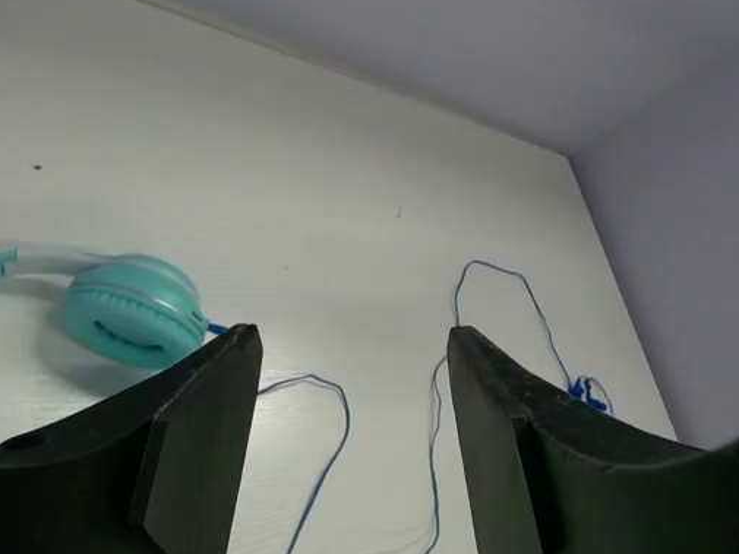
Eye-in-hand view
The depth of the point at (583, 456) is sixty-four millimetres.
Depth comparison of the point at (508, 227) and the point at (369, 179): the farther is the point at (508, 227).
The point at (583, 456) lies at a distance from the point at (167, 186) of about four hundred sixty-five millimetres.
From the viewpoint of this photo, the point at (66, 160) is four hundred thirty-one millimetres away.
